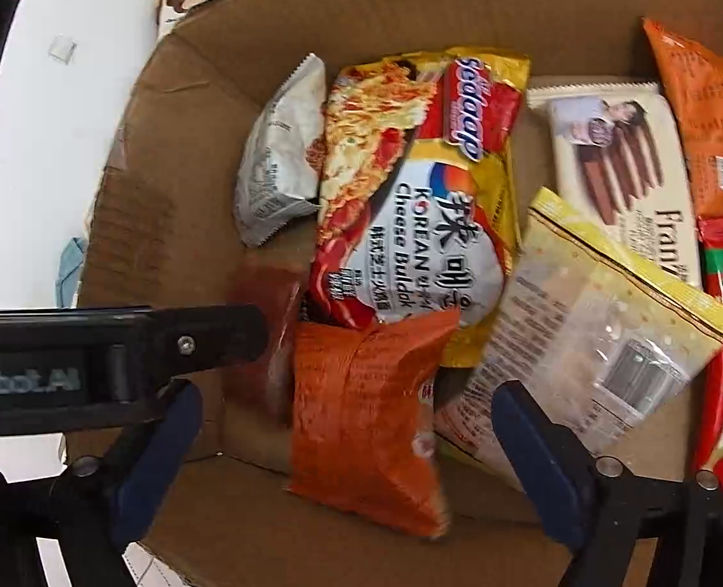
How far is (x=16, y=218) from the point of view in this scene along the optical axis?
632mm

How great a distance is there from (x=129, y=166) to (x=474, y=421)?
0.19m

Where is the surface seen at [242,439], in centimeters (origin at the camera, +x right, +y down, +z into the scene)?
(-6.7, 8.5, 20.7)

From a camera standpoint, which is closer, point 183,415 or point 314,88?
point 183,415

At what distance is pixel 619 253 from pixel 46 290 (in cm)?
104.7

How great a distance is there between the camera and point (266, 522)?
0.14m

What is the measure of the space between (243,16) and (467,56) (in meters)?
0.11

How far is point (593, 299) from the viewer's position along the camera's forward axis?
0.11 m

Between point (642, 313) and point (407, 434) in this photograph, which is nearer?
point (642, 313)

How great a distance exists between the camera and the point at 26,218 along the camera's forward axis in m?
0.66

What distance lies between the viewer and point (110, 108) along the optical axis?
0.81 m

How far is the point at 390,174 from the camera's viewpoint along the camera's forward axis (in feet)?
0.53

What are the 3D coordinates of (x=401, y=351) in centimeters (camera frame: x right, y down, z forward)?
(1.5, 2.2, 14.7)

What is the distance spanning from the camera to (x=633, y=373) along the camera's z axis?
0.10m

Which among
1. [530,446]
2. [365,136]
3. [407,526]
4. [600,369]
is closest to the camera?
[530,446]

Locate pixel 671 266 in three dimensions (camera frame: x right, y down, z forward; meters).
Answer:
(0.118, -0.008, 0.113)

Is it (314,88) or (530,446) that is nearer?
(530,446)

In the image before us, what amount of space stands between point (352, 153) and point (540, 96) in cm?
9.7

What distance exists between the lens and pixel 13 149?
591mm

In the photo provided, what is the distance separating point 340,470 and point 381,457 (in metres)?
0.02

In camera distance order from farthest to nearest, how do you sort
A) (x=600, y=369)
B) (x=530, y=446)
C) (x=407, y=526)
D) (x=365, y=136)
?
1. (x=365, y=136)
2. (x=407, y=526)
3. (x=600, y=369)
4. (x=530, y=446)

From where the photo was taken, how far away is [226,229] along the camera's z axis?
0.21 m

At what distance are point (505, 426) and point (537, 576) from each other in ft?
0.22
